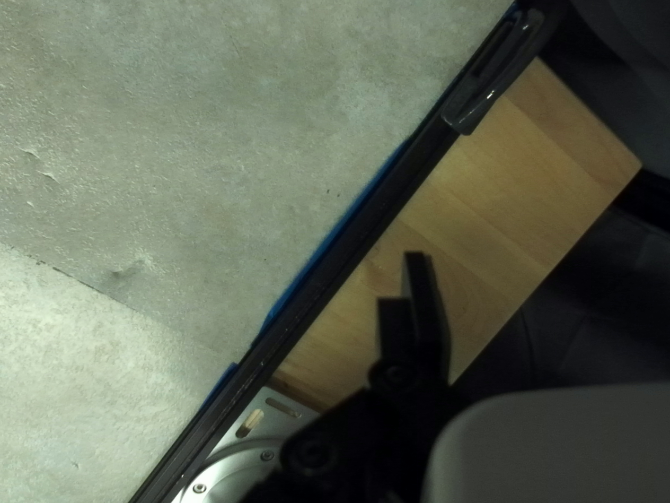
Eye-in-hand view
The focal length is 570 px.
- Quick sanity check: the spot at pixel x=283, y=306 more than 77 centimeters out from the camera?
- No.
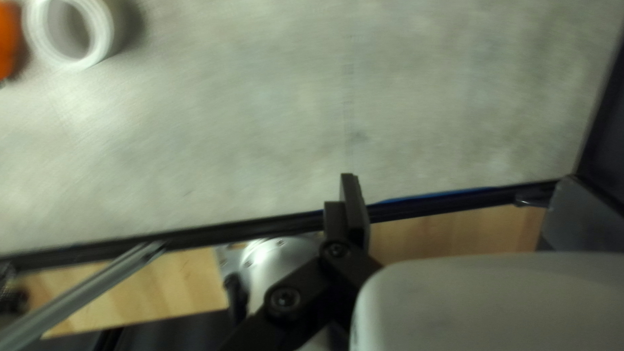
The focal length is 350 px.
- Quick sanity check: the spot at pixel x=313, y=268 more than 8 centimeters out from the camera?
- Yes.
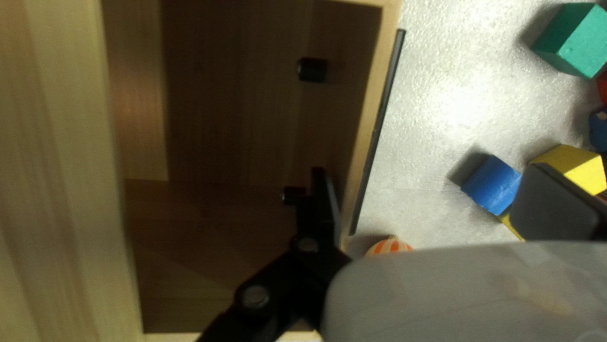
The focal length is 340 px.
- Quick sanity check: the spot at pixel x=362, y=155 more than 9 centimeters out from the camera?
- Yes.
